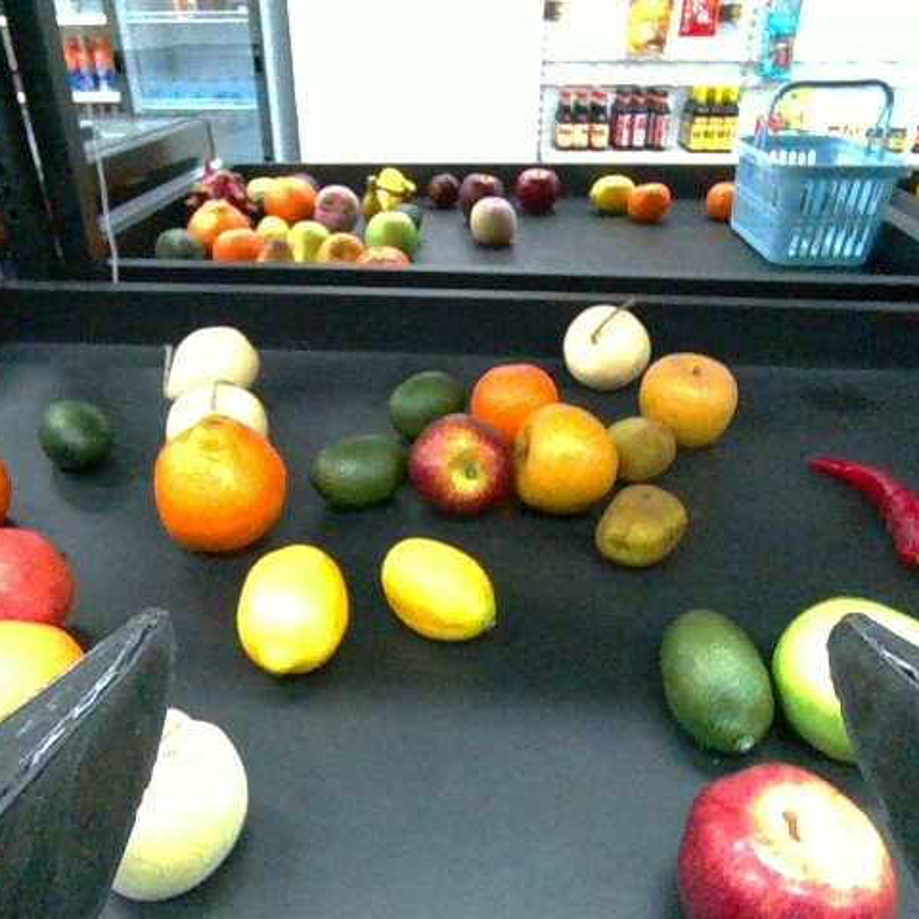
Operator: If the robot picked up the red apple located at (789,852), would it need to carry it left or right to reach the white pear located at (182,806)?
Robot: Left.
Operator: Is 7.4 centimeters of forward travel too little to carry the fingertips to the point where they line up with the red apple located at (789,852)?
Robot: Yes.
